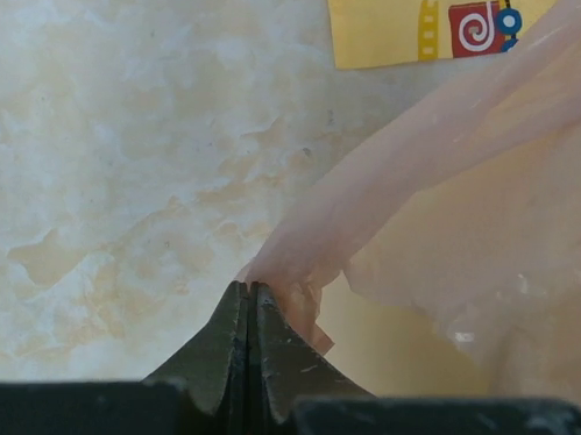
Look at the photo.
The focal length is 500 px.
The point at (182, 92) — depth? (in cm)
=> 29.6 cm
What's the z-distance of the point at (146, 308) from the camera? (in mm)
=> 290 mm
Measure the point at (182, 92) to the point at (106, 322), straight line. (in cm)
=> 14.3 cm
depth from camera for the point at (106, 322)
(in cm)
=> 28.4 cm
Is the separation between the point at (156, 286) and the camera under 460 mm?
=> Yep
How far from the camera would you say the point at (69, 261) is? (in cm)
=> 27.9 cm
